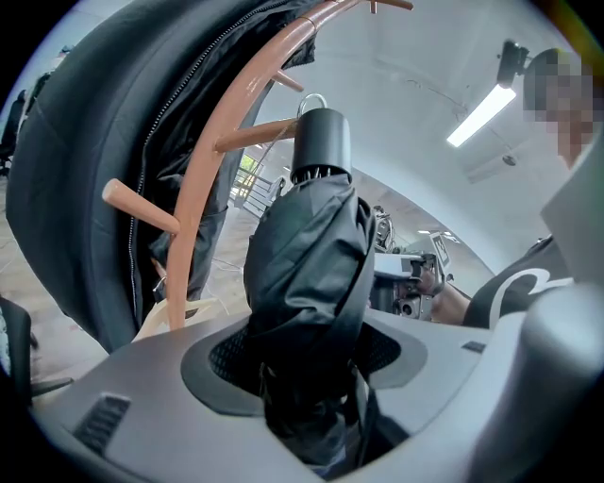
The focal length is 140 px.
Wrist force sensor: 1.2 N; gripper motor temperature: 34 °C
**Question:** Please tell me whether the spot at pixel (331, 338) or the spot at pixel (360, 130) is farther from the camera.
**Answer:** spot at pixel (360, 130)

**Question:** Where along the depth axis is the folded black umbrella at (310, 274), counting from the camera? Use cm. Number only.
**Answer:** 7.2

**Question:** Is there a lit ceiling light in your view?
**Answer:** Yes, there is.

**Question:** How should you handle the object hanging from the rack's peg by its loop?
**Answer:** Grip it gently around its firm handle and lift the loop clear of the peg before pulling it away.

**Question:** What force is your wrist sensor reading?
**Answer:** 1.2 N

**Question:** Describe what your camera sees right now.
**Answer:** A folded black umbrella hangs near a brown coat rack with a dark padded garment on it, while a person stands at the right in a bright indoor space.

**Question:** So how far is the folded black umbrella at (310, 274) from the black handle cap at (320, 141)? Use cm. Number only.
**Answer:** 9.7

**Question:** Judging by depth only, is the black handle cap at (320, 141) nearer to the viewer than the spot at pixel (359, 132)?
**Answer:** yes

